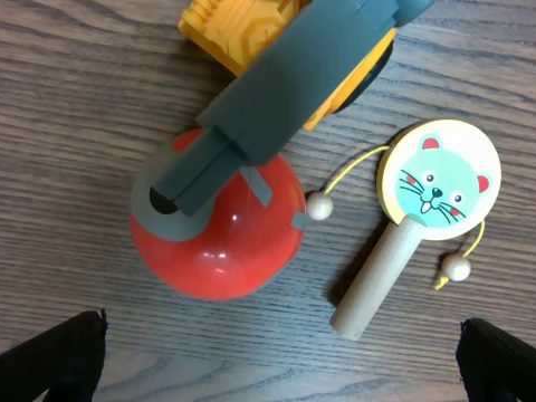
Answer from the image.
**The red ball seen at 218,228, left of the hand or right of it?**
left

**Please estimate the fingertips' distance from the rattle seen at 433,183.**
9.0 cm

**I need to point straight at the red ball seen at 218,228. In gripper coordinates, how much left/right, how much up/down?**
left 1.8 cm; up 2.2 cm

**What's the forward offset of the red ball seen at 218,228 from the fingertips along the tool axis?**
1.6 cm

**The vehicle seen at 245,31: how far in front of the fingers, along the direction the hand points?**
2.6 cm

